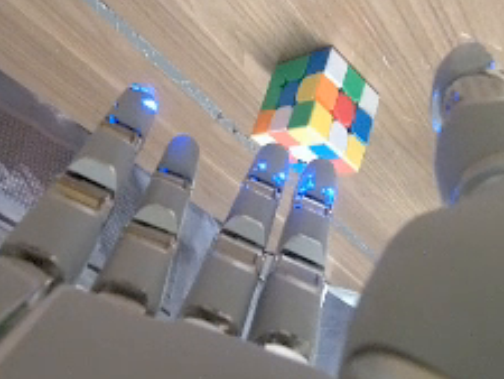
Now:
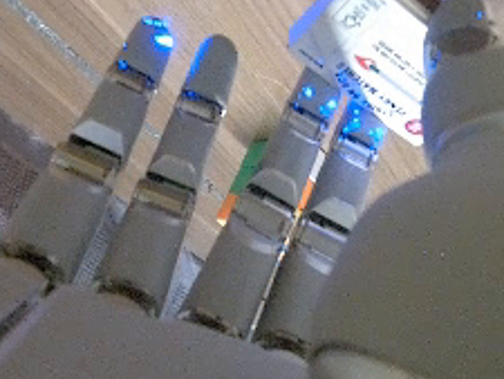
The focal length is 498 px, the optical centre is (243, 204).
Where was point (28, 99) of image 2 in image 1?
[55, 71]
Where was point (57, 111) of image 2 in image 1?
[87, 80]
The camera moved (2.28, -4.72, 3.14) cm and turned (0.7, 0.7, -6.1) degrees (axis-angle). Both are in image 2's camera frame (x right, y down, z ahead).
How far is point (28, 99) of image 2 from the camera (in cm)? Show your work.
Same point in image 1: (55, 71)
Lens distortion: small, but non-square pixels can throw off triangulation
Depth ≈ 48.7 cm
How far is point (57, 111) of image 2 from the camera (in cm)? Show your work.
Same point in image 1: (87, 80)
Lens distortion: small, but non-square pixels can throw off triangulation
Depth ≈ 47.8 cm
